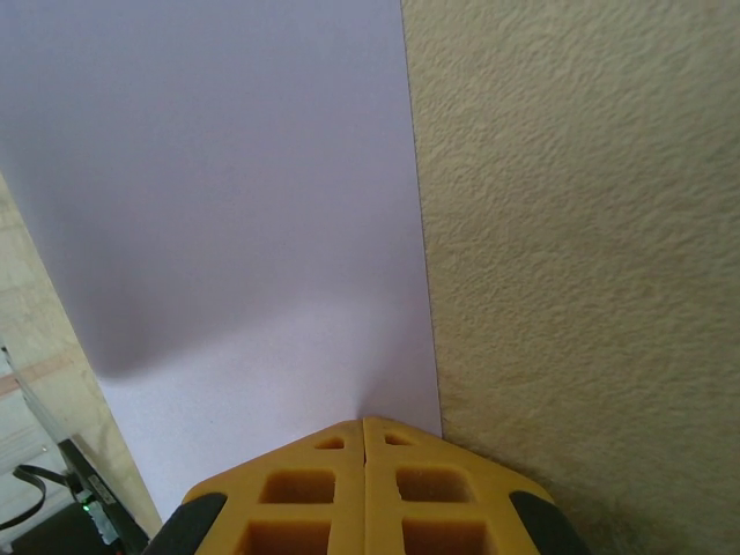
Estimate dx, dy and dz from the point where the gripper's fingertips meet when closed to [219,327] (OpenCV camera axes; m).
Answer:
(-0.040, -0.020, 0.026)

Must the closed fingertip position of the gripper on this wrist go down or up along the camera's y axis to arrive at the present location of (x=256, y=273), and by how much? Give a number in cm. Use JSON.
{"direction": "up", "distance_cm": 3.4}

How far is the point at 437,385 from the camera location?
0.075m

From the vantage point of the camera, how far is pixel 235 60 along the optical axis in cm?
7.5

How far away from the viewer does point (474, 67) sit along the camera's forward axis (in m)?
0.052

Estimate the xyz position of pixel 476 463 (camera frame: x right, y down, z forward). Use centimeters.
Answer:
(1.7, 3.0, 7.1)

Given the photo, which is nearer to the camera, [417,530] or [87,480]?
[417,530]

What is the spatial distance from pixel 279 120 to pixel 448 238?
0.034 m

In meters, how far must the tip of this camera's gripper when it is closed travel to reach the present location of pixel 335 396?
0.011

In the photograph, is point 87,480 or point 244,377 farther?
point 87,480

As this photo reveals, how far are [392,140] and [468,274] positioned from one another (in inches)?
0.84

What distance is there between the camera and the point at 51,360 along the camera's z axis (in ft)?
1.108

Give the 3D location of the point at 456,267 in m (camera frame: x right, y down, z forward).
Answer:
(0.013, -0.001, 0.064)

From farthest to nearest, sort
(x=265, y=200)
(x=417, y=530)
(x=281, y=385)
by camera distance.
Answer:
(x=281, y=385), (x=265, y=200), (x=417, y=530)

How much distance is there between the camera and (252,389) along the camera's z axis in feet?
0.386

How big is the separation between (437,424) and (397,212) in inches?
1.50

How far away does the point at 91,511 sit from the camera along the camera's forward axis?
0.373 m

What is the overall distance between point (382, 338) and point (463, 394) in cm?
1.6

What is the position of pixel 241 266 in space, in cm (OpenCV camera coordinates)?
(-2.8, -0.2, 9.9)

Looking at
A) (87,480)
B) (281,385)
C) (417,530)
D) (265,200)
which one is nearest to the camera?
(417,530)

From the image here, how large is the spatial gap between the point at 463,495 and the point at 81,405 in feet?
1.103

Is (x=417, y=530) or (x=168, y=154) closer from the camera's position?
(x=417, y=530)

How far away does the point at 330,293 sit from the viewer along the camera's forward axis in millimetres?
82

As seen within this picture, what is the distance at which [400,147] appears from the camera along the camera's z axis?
0.204 feet

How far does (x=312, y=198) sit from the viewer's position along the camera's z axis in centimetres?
7.6

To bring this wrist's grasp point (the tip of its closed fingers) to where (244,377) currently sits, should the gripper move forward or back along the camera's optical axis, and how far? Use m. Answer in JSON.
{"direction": "forward", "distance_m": 0.025}
